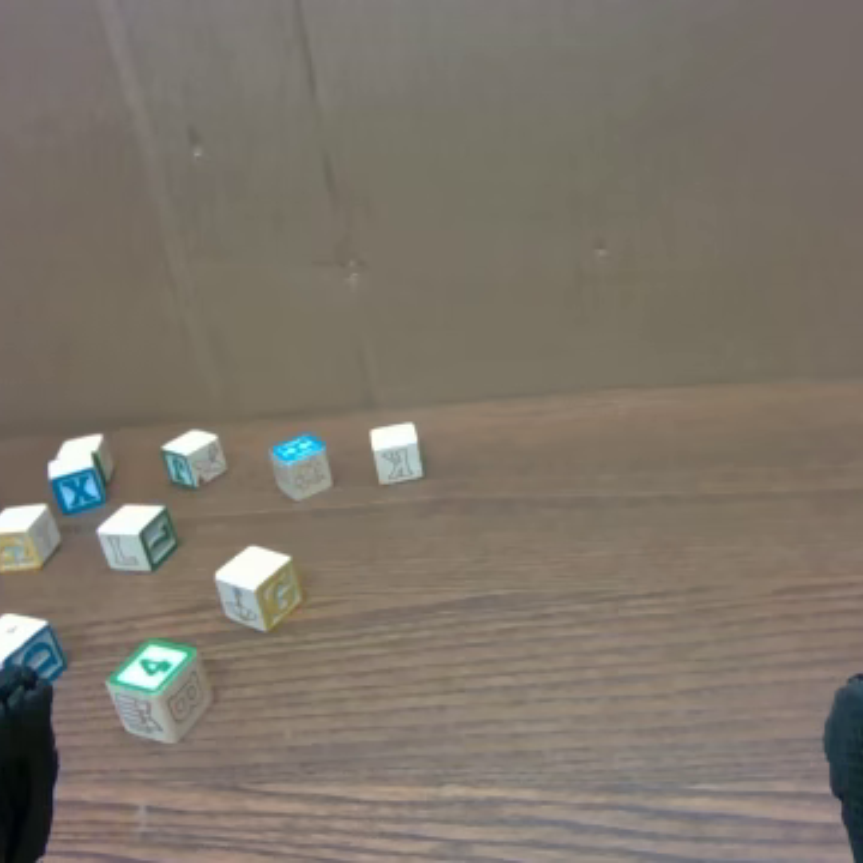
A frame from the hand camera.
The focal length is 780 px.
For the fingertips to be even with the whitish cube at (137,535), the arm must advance 32 centimetres.
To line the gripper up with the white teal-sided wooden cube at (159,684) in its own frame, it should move 13 centimetres to the left and 17 centimetres down.
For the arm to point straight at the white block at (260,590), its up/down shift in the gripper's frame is 17 centimetres down.
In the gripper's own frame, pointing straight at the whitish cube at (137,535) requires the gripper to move down.
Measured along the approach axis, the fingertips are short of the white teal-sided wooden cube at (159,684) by 19 centimetres.
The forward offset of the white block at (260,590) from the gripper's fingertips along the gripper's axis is 25 centimetres.
